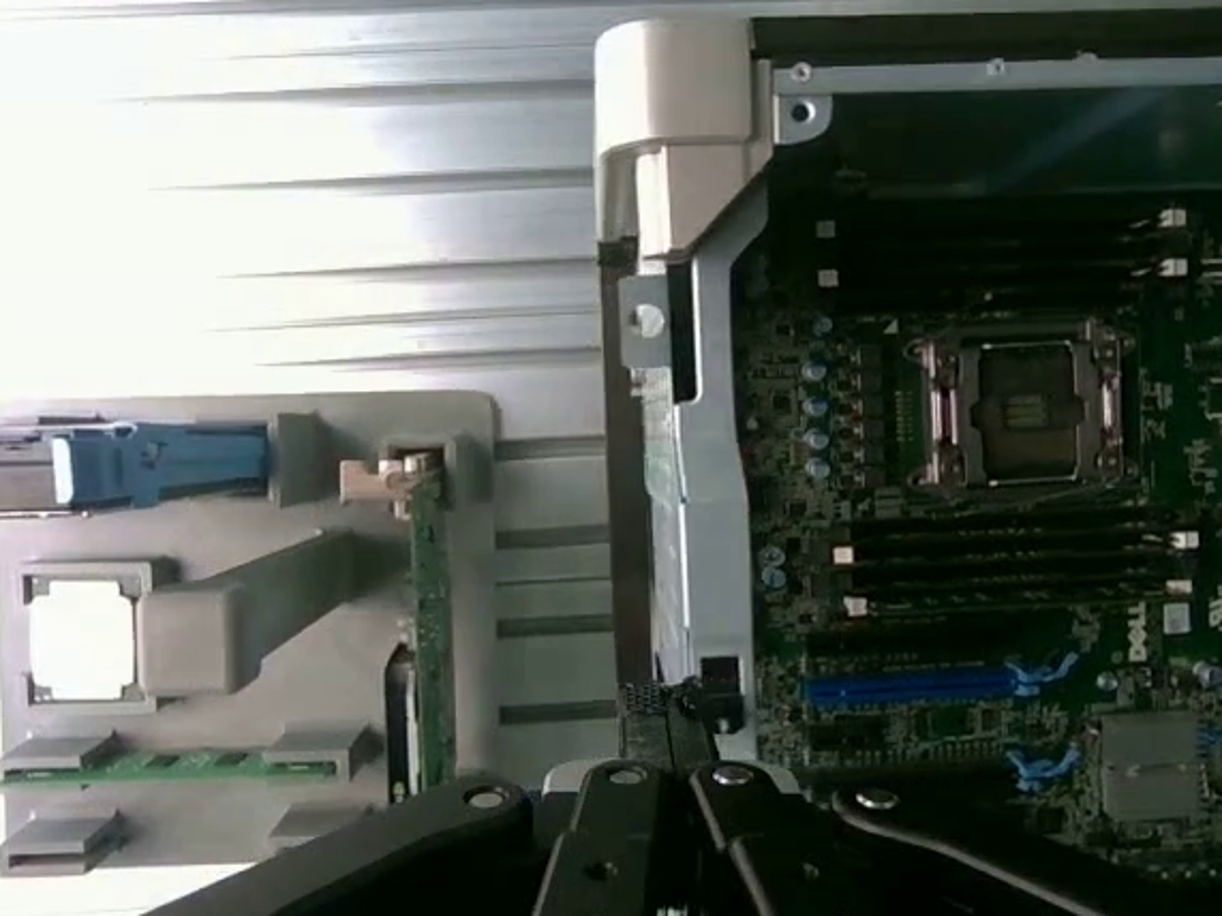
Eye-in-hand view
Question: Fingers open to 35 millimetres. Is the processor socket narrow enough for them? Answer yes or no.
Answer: No

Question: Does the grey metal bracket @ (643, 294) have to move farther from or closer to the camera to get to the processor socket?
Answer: Farther

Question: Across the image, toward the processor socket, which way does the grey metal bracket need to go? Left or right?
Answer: Right

